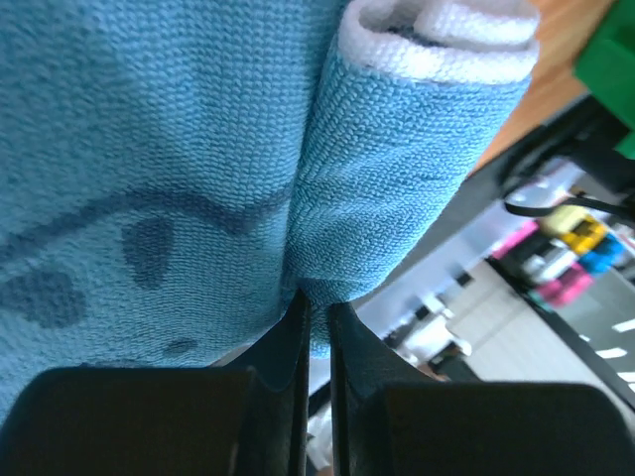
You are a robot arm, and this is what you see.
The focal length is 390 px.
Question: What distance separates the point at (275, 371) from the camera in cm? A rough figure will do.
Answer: 7

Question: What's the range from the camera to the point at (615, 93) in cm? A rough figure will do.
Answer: 21

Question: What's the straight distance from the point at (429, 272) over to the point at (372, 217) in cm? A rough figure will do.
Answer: 36

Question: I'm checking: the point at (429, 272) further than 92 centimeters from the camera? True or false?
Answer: false

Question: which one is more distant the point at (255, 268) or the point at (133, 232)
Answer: point at (255, 268)

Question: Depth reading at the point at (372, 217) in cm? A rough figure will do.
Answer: 10

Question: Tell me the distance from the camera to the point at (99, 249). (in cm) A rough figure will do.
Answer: 8

